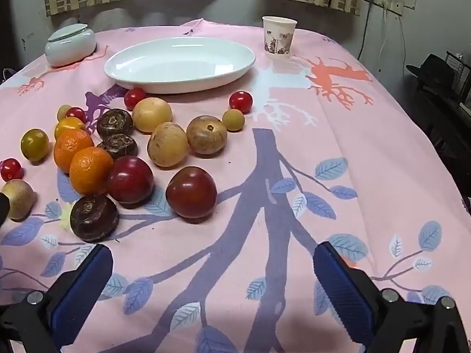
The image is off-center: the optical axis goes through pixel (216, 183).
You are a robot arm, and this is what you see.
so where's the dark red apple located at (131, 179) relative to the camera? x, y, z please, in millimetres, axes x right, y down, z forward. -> (-65, 3, 181)
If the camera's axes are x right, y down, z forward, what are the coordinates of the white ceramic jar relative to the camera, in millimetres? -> (-333, -313, 431)
